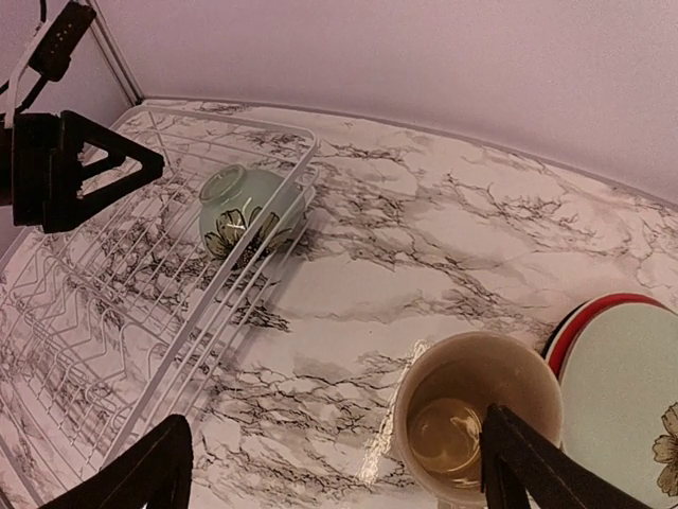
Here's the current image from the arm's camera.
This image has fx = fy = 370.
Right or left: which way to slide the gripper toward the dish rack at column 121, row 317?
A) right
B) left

B

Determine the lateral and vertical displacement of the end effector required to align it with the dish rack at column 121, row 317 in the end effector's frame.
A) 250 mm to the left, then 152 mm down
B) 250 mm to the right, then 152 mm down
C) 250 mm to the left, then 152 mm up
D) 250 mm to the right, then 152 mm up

A

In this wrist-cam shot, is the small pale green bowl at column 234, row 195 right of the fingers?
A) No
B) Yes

A

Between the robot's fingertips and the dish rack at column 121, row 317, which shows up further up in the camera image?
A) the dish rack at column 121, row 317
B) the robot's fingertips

A

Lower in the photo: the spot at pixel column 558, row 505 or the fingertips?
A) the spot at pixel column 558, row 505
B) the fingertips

A

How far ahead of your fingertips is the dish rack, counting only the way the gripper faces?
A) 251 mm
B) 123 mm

A

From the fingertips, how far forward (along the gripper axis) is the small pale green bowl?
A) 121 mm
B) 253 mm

B

